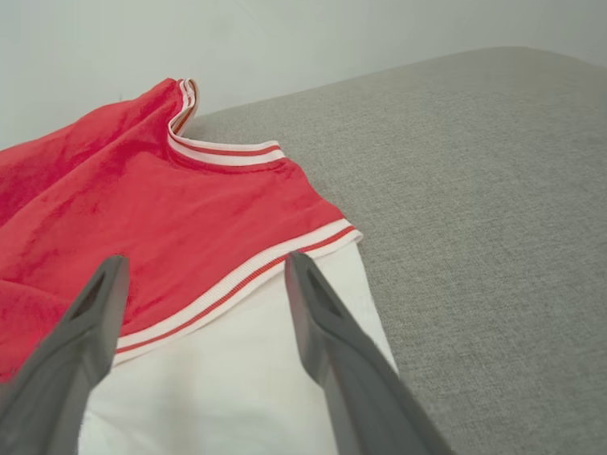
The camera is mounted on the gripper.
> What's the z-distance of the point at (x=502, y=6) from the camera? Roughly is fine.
Roughly 24 in
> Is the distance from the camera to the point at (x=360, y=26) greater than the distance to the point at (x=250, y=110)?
Yep
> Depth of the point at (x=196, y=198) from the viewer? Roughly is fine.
Roughly 10 in
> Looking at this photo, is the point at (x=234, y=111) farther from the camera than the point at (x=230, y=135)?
Yep
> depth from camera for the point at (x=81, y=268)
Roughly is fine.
Roughly 8 in
